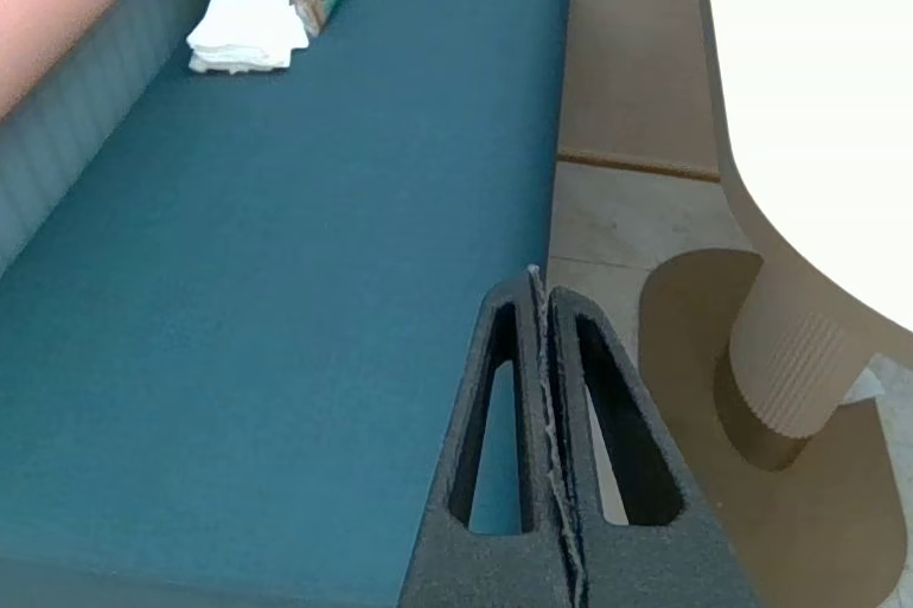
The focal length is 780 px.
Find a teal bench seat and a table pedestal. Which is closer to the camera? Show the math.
Teal bench seat: pixel (128, 498), depth ≈ 57.5 cm
Table pedestal: pixel (751, 362), depth ≈ 104.8 cm
Comparison: 57.5 < 104.8
Closer to the camera: teal bench seat
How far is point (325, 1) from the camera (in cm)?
107.3
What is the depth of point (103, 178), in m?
0.82
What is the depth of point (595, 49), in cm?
152.2
